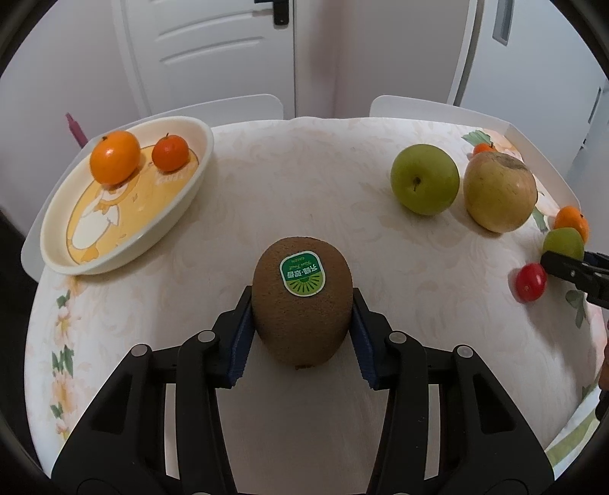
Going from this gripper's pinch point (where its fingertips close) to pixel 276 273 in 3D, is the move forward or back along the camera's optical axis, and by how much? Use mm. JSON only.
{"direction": "back", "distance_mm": 31}

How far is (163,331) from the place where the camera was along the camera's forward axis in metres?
0.114

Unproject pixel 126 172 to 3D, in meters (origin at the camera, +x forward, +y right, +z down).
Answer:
(0.175, -0.172, -0.059)

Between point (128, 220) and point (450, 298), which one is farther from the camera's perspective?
point (128, 220)

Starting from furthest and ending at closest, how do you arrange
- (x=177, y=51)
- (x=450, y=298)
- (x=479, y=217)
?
(x=177, y=51) > (x=479, y=217) > (x=450, y=298)

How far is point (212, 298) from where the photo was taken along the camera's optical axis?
0.422 ft

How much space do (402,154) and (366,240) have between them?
0.218ft

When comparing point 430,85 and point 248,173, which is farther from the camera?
point 430,85

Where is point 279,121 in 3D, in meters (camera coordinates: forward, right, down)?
(0.242, -0.027, -0.125)

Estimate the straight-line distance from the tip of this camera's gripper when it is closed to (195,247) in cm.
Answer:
8.0

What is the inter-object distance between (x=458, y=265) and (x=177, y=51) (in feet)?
3.910

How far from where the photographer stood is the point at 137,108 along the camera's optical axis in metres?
0.841

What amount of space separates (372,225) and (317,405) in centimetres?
12.0

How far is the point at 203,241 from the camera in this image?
153 mm

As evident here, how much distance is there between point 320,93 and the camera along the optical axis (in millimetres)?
989

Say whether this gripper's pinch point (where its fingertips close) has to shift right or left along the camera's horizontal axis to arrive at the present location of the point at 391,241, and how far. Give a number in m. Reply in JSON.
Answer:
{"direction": "right", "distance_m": 0.060}

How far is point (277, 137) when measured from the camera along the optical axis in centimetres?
22.6

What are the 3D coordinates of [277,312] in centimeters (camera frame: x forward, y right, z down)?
(9.1, -1.1, 3.2)

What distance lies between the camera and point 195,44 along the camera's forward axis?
68.6 cm

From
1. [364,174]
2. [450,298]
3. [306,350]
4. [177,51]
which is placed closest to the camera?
[306,350]

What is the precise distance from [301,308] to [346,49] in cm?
97.9

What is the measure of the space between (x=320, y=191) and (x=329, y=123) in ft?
0.362

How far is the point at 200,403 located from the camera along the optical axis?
0.154ft

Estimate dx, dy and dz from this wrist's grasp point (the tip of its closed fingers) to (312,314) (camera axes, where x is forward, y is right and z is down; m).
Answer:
(-0.041, 0.004, -0.003)

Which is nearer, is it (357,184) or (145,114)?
(357,184)

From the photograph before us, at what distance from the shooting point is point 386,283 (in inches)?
5.26

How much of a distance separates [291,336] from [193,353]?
0.131 ft
